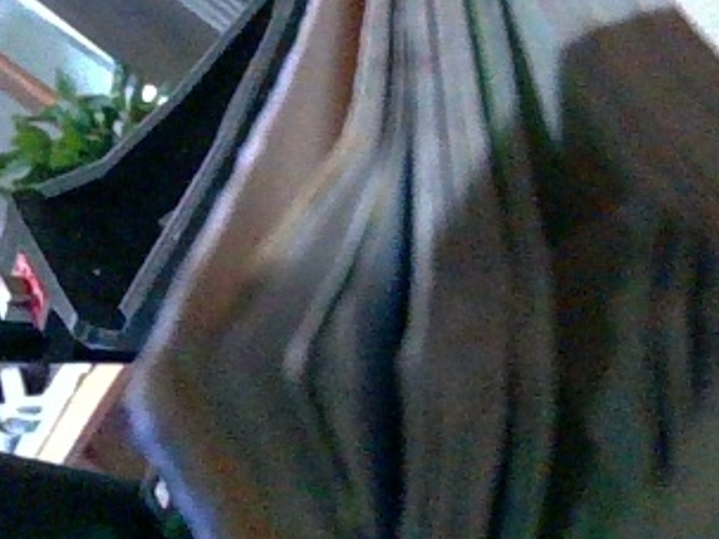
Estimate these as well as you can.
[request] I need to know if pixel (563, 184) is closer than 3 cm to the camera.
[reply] no
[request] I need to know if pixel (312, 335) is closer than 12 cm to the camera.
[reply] yes
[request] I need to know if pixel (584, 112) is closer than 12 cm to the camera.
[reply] yes
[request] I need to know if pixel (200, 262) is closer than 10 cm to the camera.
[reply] yes
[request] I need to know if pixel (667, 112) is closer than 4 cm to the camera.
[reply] no
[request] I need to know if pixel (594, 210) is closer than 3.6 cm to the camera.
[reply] no
